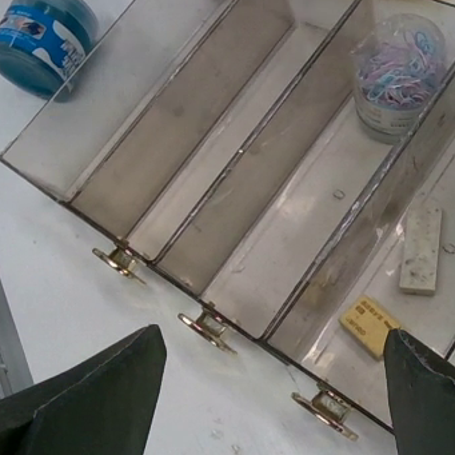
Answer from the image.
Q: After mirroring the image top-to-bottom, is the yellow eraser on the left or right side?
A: right
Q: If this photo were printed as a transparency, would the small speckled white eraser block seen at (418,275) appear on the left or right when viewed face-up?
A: right
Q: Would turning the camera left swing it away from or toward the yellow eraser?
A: away from
